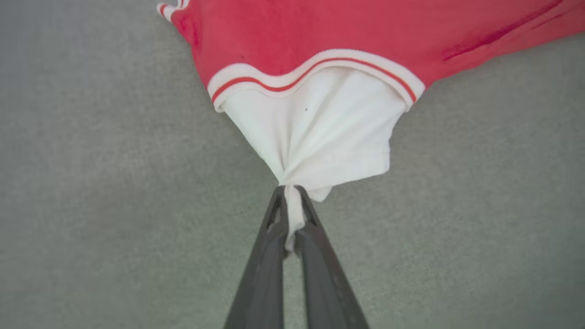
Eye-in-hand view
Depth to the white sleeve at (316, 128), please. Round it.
about 13 cm
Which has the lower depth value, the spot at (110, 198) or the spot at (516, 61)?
the spot at (110, 198)
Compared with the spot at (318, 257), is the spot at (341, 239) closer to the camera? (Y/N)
N
